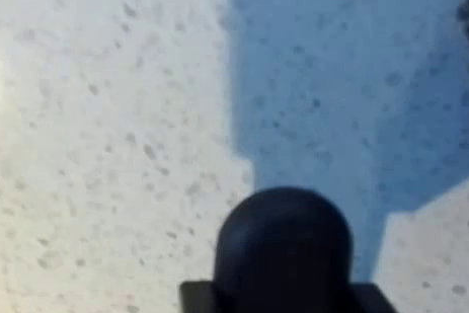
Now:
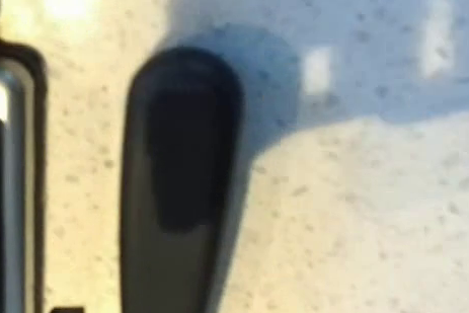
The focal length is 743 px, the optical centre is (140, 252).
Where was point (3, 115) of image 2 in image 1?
out of view
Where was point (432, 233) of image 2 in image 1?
[123, 44]
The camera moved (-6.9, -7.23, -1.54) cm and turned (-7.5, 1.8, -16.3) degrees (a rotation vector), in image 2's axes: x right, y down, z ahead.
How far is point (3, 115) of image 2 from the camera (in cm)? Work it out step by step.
Match in image 1: out of view, so can't triangulate
Depth ≈ 18.2 cm
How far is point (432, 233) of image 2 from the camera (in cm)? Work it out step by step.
Match in image 1: (123, 44)
Lens distortion: small
With the camera's turn undone = (123, 44) rotated by (7.5, -1.8, 16.3) degrees = (175, -64)
Disparity in y = -64 - 233 = -297 px
Pixels from centre = -64 - 252 = -316 px
Depth = (focal length × move down - pixels from centre × move ahead) / disparity = (743 × (-7.23) - (-316) × (-1.54)) / (-297) = (-5371.89 - 486.64) / (-297) = -5858.53 / (-297) = 19.7 cm
